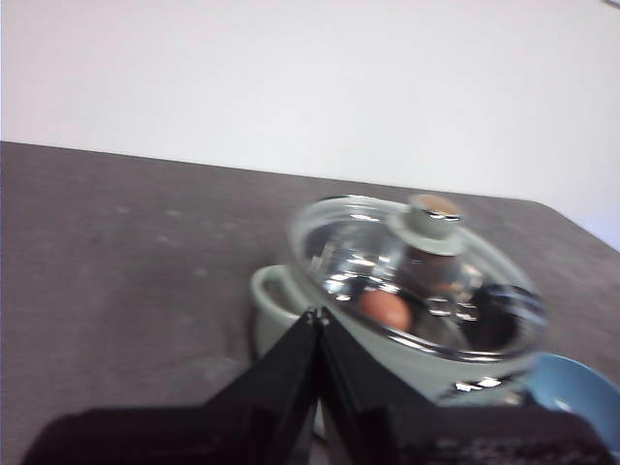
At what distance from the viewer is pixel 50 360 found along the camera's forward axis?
35.9 centimetres

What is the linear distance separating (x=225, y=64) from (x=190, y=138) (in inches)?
5.63

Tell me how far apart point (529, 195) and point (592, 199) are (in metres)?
0.244

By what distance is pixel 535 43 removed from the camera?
911mm

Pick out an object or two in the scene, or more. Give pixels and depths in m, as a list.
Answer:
- brownish egg (386, 309): 0.419 m

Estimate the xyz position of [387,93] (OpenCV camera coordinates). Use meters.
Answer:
(0.140, -0.278, 0.878)

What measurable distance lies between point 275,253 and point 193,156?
32.1cm

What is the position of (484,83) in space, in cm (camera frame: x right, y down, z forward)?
(35.5, -31.6, 93.5)

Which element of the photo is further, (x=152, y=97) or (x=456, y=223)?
(x=152, y=97)

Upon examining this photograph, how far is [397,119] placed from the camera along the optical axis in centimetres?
91.9

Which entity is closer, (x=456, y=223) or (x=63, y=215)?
(x=456, y=223)

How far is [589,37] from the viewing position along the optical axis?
3.081 ft

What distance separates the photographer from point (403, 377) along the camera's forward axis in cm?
30.9

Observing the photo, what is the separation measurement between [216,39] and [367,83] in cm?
29.4

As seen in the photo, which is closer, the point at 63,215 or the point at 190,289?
the point at 190,289

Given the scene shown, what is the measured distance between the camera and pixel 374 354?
1.011 ft

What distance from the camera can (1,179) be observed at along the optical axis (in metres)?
0.577

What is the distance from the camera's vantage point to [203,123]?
787mm
